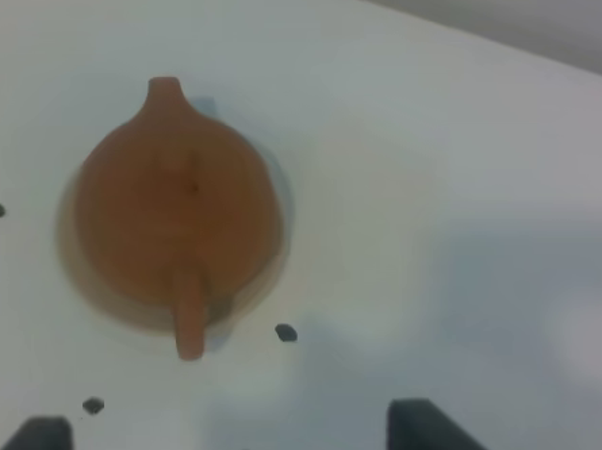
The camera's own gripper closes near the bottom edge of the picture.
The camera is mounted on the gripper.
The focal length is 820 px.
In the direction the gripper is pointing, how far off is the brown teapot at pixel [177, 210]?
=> 246 millimeters
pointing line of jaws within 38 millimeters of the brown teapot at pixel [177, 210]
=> No
